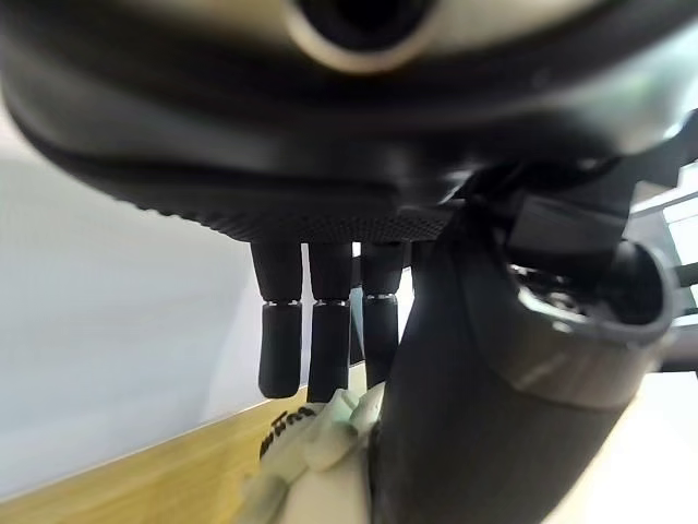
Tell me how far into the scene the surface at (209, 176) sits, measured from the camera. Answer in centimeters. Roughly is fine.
About 6 centimeters
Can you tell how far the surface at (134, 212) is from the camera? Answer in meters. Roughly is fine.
About 0.24 meters
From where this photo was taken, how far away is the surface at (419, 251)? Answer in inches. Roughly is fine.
About 4 inches
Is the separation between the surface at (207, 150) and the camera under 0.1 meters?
Yes
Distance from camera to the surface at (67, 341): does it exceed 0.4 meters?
No
